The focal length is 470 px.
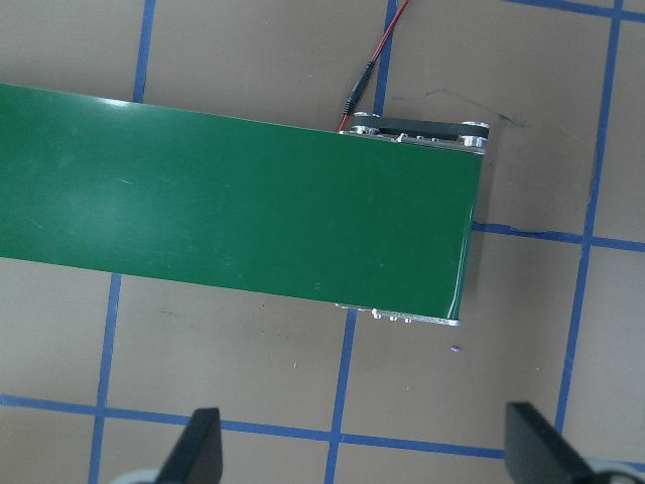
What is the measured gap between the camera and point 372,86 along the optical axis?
47.7 centimetres

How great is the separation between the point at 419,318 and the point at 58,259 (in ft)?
1.057

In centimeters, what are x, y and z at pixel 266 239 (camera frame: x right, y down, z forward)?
(-5.3, -0.2, 41.1)

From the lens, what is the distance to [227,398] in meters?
0.485

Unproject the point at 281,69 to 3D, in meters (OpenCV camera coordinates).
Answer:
(-0.046, -0.175, 0.473)

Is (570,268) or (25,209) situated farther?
(570,268)

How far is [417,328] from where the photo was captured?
1.606ft

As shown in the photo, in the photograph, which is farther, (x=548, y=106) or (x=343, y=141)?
(x=548, y=106)

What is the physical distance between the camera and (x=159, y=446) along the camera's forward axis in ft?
1.588

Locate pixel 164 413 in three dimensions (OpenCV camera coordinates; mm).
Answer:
(-168, 179, 483)

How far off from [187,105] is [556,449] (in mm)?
448

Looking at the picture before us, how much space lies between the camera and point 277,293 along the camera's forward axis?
41.3 centimetres

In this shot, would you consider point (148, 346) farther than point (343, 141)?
Yes

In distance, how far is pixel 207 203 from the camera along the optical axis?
0.407 m

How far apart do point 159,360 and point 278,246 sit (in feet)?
0.618

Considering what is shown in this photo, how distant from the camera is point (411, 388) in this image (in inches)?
19.37

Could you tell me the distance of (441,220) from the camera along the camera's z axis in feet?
1.365

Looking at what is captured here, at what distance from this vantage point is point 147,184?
40.5cm

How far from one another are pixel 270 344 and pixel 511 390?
261mm

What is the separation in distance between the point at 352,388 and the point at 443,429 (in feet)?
0.354

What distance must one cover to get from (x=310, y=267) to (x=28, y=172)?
0.256 meters
